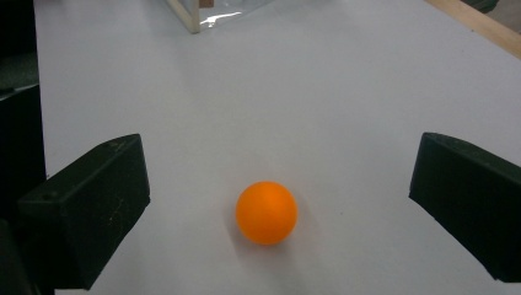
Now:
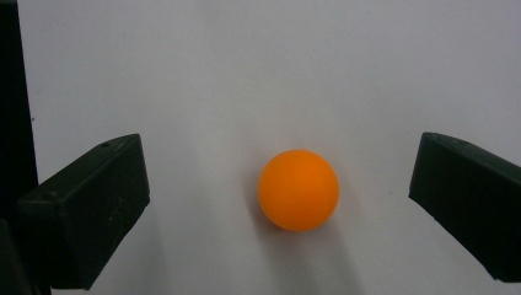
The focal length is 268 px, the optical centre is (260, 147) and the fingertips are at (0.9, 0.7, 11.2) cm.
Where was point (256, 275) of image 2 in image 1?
[236, 288]
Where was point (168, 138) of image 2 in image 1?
[160, 181]
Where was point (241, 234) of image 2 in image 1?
[223, 254]
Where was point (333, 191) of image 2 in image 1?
[294, 211]
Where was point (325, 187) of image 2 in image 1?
[285, 205]
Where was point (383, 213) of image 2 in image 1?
[338, 229]
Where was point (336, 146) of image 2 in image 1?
[296, 181]
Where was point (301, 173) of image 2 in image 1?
[267, 195]
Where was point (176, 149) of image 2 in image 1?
[166, 190]
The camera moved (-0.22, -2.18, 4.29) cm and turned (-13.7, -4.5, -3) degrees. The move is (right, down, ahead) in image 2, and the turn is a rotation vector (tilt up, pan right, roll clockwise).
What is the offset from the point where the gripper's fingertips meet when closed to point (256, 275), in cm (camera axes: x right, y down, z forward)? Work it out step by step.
Match in image 1: (236, 288)
Lens distortion: small
Without the rotation = (236, 288) rotated by (13.7, 4.5, 3) degrees = (253, 213)
Disparity in y = 213 - 275 = -62 px
Pixels from centre = 213 - 147 = 66 px
Depth = (focal length * move down - pixels from centre * move ahead) / disparity = (268 * (-2.18) - 66 * 4.29) / (-62) = (-584.24 - 283.14) / (-62) = -867.38 / (-62) = 14.0 cm
Right of the camera = (x - centre x) * depth / focal length = (256 - 260) * 14.0 / 268 = -0.2 cm
Down from the camera = (y - centre y) * depth / focal length = (275 - 147) * 14.0 / 268 = 6.7 cm
Offset = (right, down, depth) - fingertips = (-0.2, 6.7, 14.0) - (0.9, 0.7, 11.2) = (-1.1, 6.0, 2.8) cm
Between the fingers? no
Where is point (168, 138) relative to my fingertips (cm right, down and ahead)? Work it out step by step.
Match in image 1: (160, 181)
Lens distortion: small
Without the rotation = (160, 181) rotated by (13.7, 4.5, 3) degrees = (183, 112)
Disparity in y = 112 - 138 = -26 px
Pixels from centre = 112 - 147 = -35 px
Depth = (focal length * move down - pixels from centre * move ahead) / disparity = (268 * (-2.18) - (-35) * 4.29) / (-26) = (-584.24 - (-150.15)) / (-26) = -434.09 / (-26) = 16.7 cm
Right of the camera = (x - centre x) * depth / focal length = (168 - 260) * 16.7 / 268 = -5.7 cm
Down from the camera = (y - centre y) * depth / focal length = (138 - 147) * 16.7 / 268 = -0.6 cm
Offset = (right, down, depth) - fingertips = (-5.7, -0.6, 16.7) - (0.9, 0.7, 11.2) = (-6.6, -1.3, 5.5) cm
Between the fingers? no
